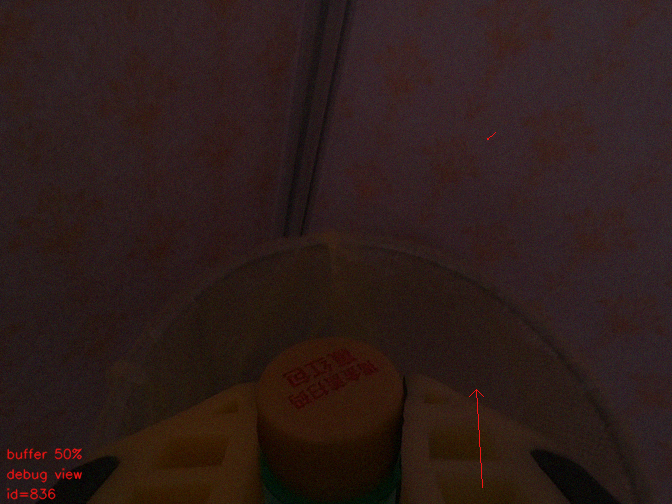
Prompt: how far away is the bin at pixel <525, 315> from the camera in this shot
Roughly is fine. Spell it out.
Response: Twenty-seven centimetres

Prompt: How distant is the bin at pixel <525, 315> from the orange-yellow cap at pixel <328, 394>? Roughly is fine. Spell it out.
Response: Twenty-three centimetres

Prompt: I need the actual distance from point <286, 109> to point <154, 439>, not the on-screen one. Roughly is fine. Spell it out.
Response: Thirty-eight centimetres

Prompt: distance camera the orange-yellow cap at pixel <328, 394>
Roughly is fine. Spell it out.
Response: Eight centimetres

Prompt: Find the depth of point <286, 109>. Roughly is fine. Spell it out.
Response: Forty-one centimetres

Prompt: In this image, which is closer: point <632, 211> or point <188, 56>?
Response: Point <188, 56>

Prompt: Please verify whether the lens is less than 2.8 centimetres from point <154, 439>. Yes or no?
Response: No

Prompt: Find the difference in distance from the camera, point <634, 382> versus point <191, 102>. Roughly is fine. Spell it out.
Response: Twelve centimetres

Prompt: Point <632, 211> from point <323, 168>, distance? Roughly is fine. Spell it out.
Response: Thirty centimetres

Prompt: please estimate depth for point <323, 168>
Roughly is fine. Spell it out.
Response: Forty-seven centimetres

